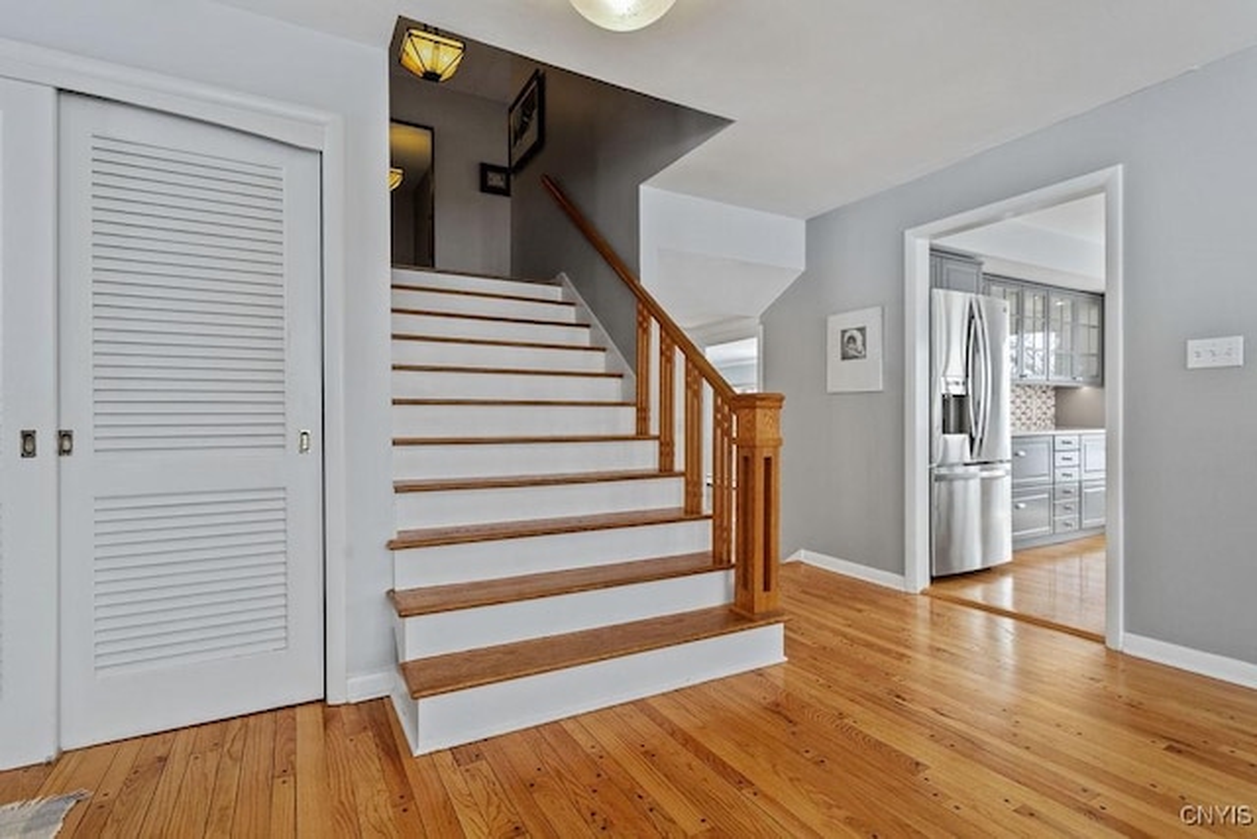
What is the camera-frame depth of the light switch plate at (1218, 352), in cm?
251.7
